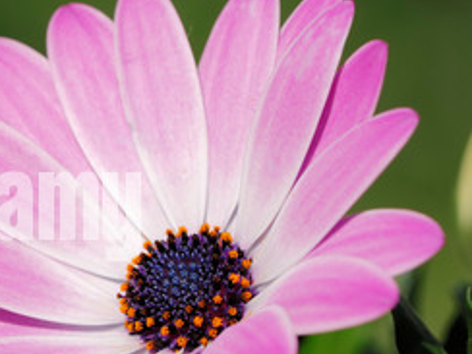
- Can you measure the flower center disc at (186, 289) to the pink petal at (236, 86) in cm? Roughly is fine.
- 3 cm
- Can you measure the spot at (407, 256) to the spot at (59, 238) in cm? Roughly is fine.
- 5 cm
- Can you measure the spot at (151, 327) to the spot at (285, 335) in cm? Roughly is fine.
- 4 cm
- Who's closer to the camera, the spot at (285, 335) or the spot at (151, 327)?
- the spot at (285, 335)
